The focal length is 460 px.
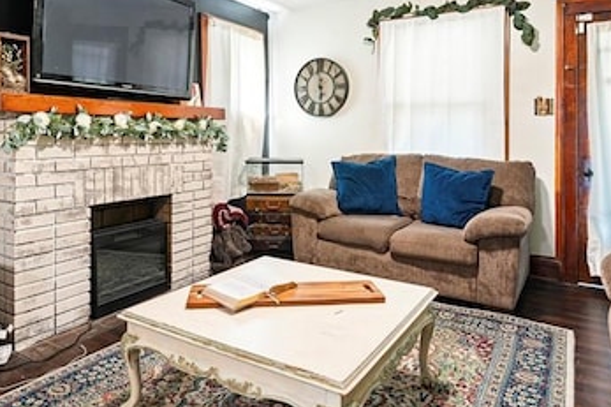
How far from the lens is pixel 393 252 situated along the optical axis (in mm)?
3296

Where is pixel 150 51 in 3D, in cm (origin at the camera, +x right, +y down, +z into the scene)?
(-110, -109, 316)

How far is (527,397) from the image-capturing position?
6.89 ft

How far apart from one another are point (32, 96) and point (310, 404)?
2127 millimetres

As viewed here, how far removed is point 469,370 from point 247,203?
241 centimetres

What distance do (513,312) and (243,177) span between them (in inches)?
104

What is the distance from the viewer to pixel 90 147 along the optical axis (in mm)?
2771

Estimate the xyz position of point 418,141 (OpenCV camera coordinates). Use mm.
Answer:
(1022, -583, 4186)

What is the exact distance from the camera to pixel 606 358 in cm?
246

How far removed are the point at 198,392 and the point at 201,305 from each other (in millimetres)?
509

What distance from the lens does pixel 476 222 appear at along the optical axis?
2.98 metres

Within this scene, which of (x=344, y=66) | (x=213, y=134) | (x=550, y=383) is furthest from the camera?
(x=344, y=66)

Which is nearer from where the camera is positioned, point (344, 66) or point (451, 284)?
point (451, 284)

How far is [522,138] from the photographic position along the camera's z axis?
382cm

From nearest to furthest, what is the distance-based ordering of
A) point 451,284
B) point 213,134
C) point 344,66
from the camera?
point 451,284 → point 213,134 → point 344,66

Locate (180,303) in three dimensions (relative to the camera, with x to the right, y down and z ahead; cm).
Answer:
(-50, 39, 190)

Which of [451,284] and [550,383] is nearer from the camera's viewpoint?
[550,383]

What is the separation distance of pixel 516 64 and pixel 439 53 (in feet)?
2.09

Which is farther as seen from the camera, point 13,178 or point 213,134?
point 213,134

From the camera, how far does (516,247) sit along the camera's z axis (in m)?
2.93

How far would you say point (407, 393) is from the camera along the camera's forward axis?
6.99ft

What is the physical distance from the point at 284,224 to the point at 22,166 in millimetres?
2248

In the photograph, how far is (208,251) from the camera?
3810 millimetres
